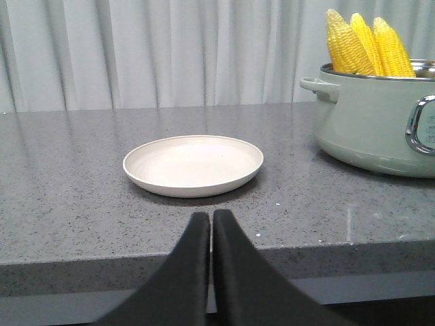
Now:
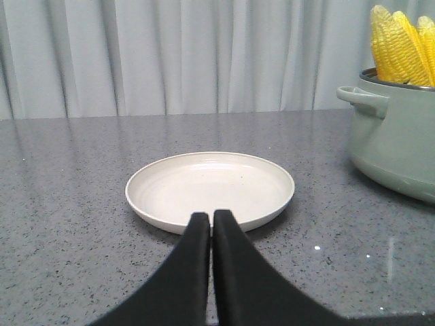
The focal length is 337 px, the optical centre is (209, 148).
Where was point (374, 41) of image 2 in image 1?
[329, 39]
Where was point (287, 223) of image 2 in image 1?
[257, 188]
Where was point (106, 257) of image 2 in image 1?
[108, 213]
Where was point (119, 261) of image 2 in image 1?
[119, 215]
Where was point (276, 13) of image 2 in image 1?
[257, 15]
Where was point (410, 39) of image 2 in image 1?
[357, 37]
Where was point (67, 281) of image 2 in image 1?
[78, 229]
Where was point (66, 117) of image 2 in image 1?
[65, 110]
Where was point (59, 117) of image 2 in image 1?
[59, 110]
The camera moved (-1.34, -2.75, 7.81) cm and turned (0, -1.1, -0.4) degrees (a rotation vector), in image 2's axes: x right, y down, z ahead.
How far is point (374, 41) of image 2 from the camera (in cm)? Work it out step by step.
Same point in image 1: (329, 39)
Lens distortion: small
Without the rotation = (329, 39) rotated by (0, 1.1, 0.4) degrees = (337, 39)
Parallax in x = 337 - 374 = -37 px
Pixels from centre = 337 - 209 = 128 px
Depth = (focal length * move right - pixels from centre * move ahead) / parallax = (337 * (-1.34) - 128 * 7.81) / (-37) = (-451.58 - 999.68) / (-37) = -1451.26 / (-37) = 39.2 cm
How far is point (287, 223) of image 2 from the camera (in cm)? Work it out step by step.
Same point in image 1: (257, 188)
Lens distortion: small
Without the rotation = (257, 188) rotated by (0, 1.1, 0.4) degrees = (263, 188)
Parallax in y = 188 - 223 = -35 px
Pixels from centre = 188 - 148 = 40 px
Depth = (focal length * move down - pixels from centre * move ahead) / parallax = (337 * (-2.75) - 40 * 7.81) / (-35) = (-926.75 - 312.4) / (-35) = -1239.15 / (-35) = 35.4 cm
